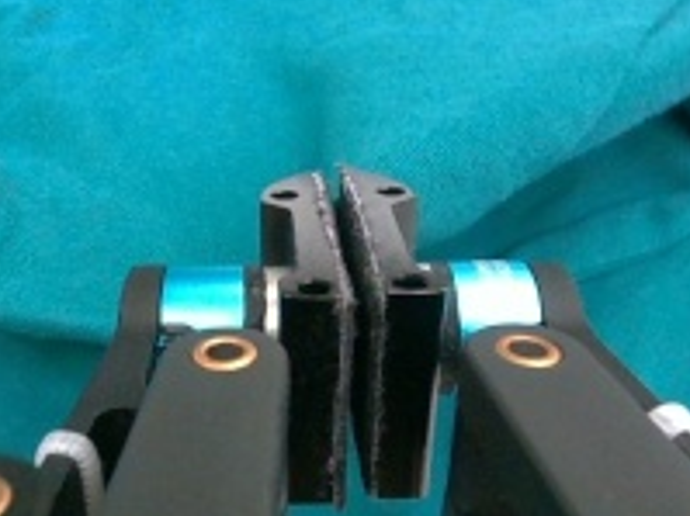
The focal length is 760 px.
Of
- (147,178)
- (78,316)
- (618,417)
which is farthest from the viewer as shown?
(147,178)

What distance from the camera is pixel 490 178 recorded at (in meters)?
0.159

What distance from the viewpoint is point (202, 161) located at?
18.3 centimetres

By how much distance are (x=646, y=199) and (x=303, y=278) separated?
0.117m

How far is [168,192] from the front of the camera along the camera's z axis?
0.178m

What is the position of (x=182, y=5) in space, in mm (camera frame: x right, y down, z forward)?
(-47, -73, 215)

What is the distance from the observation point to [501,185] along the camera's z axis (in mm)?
158

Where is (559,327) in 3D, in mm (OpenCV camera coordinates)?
(24, 8, 88)

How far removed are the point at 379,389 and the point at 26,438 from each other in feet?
0.334

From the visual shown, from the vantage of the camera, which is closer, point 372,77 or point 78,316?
point 78,316

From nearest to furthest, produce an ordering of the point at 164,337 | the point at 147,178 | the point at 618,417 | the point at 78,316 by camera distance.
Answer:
the point at 618,417
the point at 164,337
the point at 78,316
the point at 147,178

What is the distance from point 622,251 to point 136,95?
12.5cm

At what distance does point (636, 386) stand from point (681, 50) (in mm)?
110

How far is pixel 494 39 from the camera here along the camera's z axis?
0.594 ft

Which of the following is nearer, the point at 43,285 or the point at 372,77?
the point at 43,285

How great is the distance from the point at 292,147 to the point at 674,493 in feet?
0.456

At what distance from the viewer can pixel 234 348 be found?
3.01 inches

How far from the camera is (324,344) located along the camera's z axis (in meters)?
0.087

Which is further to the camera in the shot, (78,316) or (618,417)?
(78,316)

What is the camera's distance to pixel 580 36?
17.3cm

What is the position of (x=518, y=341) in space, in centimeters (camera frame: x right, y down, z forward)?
(1.7, 0.8, 7.7)

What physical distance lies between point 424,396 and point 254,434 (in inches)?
1.29

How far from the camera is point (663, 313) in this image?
6.55 inches
